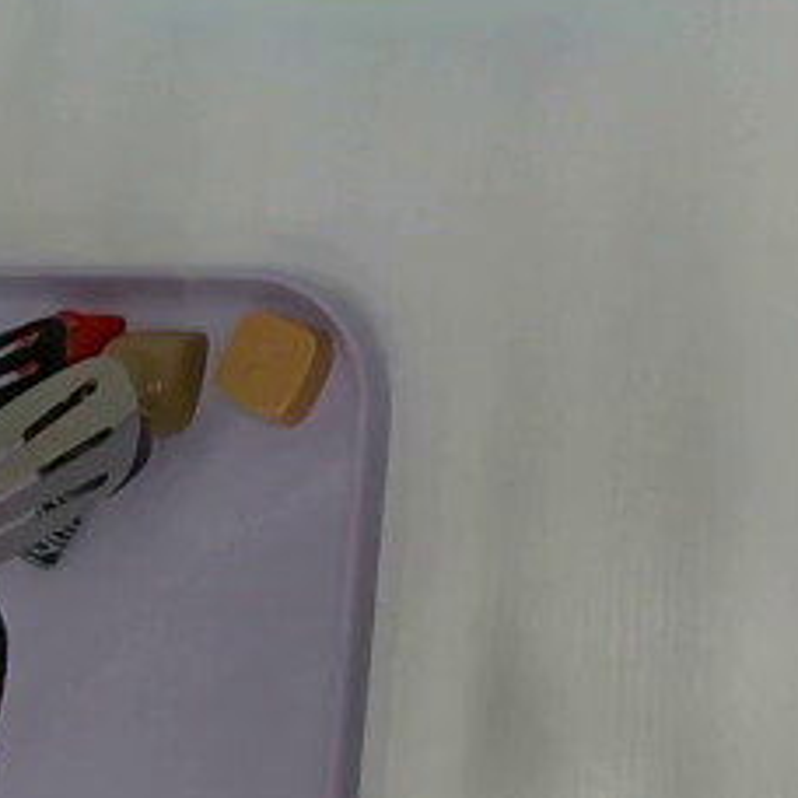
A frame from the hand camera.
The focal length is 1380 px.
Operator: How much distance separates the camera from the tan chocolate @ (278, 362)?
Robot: 34.3 cm
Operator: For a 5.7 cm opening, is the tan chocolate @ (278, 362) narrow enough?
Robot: yes
